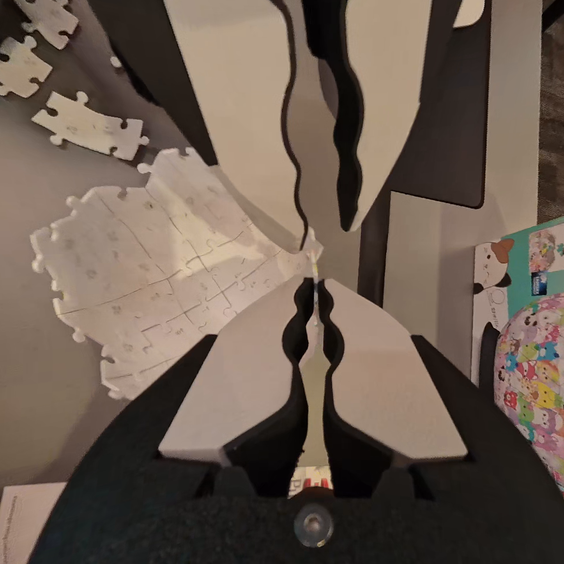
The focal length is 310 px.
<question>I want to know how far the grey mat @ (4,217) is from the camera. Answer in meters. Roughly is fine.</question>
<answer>It's 0.21 meters away.</answer>
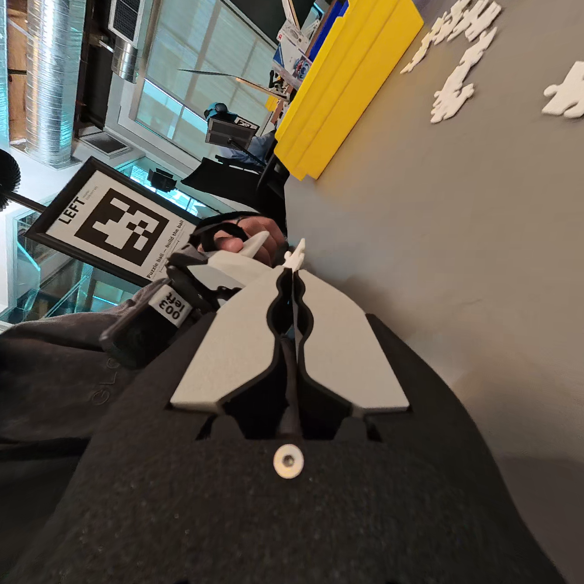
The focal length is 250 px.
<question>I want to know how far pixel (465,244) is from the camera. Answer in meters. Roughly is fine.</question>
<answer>It's 0.16 meters away.</answer>
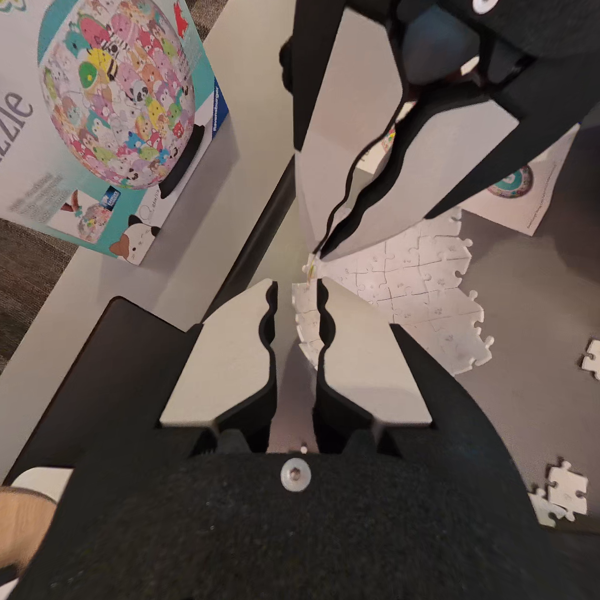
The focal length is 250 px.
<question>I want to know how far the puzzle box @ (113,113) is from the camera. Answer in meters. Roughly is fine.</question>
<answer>It's 0.17 meters away.</answer>
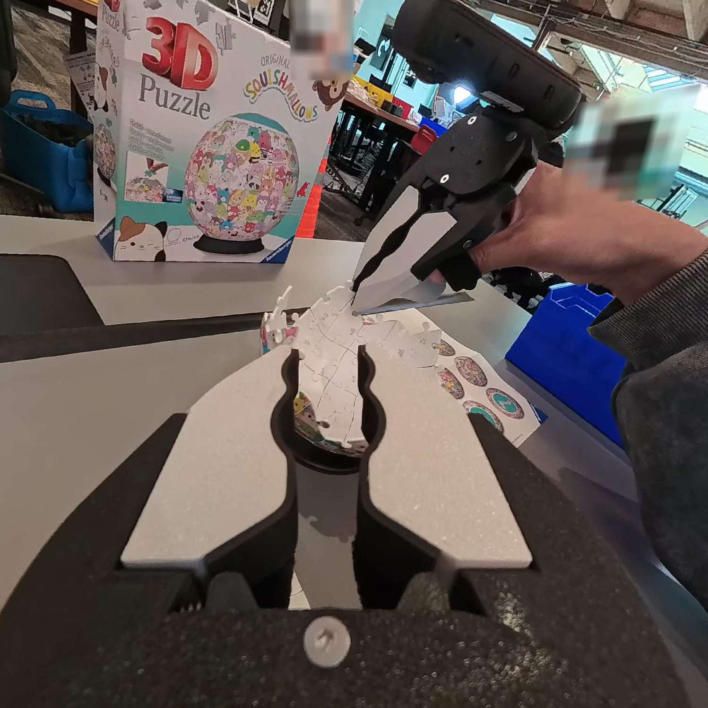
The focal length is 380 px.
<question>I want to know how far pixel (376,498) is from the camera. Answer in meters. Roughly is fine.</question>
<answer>It's 0.07 meters away.</answer>
